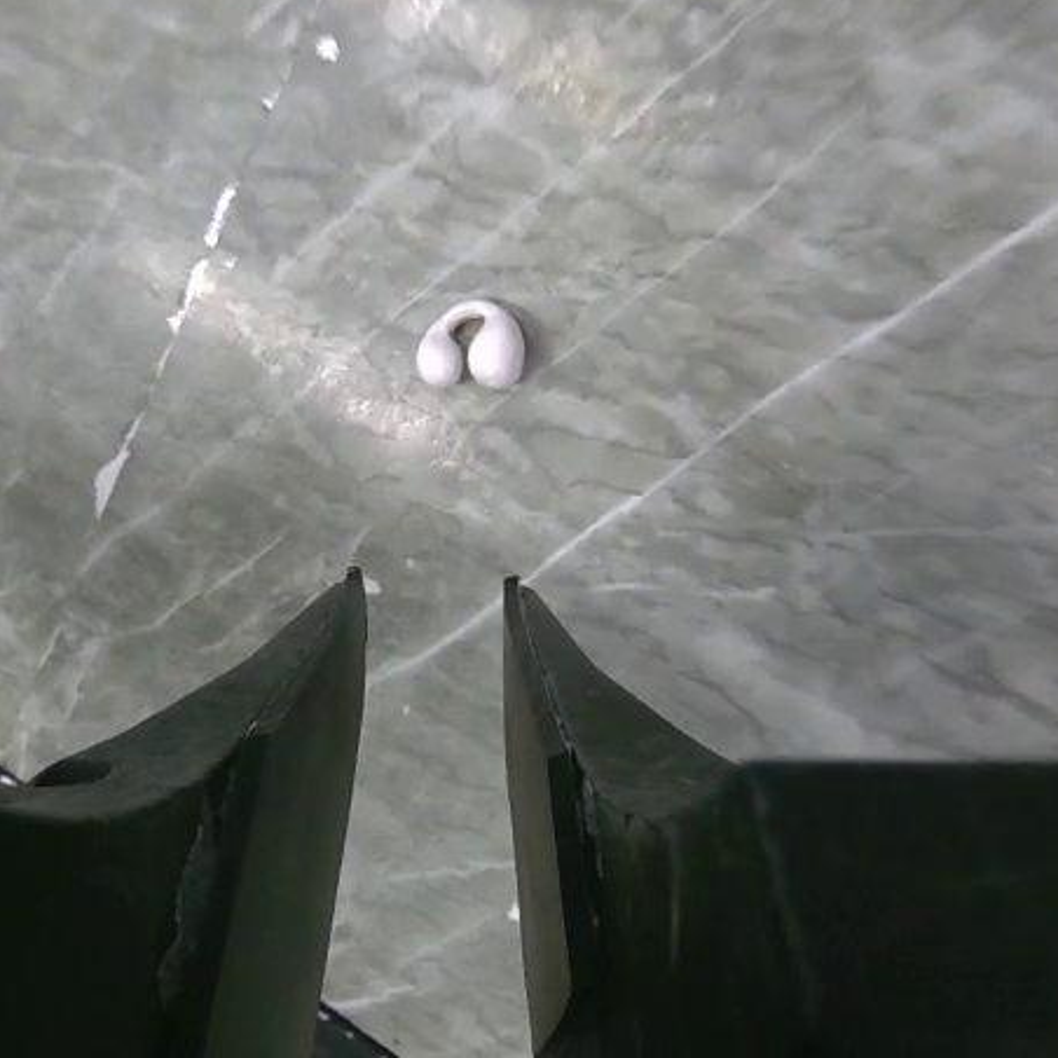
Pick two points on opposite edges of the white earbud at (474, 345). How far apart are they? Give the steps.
Actual span ~ 2.6 cm
Edges: (420, 345), (523, 345)
Apparent span = 523 - 420 = 103 px
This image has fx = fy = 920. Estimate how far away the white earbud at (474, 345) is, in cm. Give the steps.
Distance = focal length * actual span / apparent span = 920 * 2.6 / 103 = 23.2 cm
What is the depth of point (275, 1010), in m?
0.08
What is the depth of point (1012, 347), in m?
0.20
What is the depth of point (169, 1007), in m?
0.06
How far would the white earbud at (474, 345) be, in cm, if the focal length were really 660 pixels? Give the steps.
Distance = focal length * actual span / apparent span = 660 * 2.6 / 103 = 16.7 cm
